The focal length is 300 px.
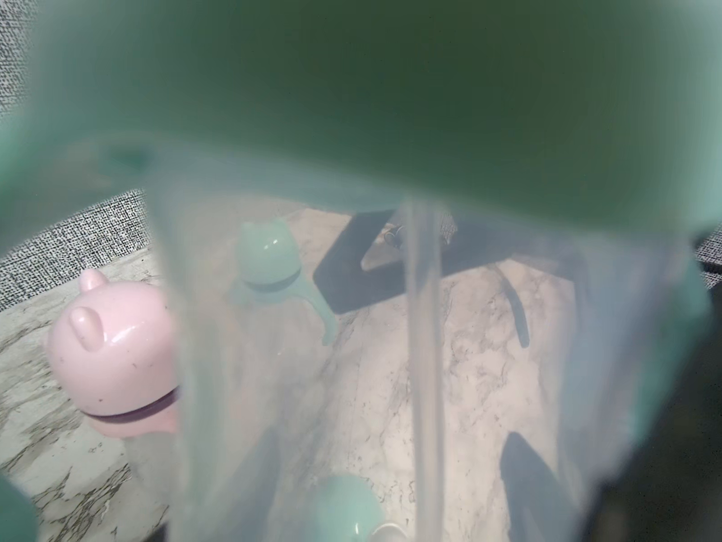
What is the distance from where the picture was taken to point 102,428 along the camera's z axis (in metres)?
0.176

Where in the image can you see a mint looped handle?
[405, 93]

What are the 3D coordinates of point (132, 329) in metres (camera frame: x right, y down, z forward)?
(-0.119, 0.029, 0.166)

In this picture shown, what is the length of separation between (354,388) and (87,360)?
169 millimetres

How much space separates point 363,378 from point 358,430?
0.037 meters

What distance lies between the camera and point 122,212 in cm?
51.7

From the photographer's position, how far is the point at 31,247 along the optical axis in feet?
1.453

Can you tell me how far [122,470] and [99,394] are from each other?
0.528ft

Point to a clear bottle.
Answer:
(491,357)

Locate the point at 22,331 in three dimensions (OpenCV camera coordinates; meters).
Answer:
(-0.393, 0.066, 0.380)

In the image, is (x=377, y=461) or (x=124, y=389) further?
(x=377, y=461)

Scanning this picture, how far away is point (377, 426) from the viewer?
0.243 meters

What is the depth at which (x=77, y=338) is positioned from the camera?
0.157 m

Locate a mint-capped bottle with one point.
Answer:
(270,263)

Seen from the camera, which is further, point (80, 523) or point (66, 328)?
point (80, 523)

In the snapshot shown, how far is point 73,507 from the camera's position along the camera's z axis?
0.249m

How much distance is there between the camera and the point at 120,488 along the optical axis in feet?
0.850

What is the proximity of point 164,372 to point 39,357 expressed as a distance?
0.971ft

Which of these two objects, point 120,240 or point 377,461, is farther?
point 120,240

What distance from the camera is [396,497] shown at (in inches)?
8.56
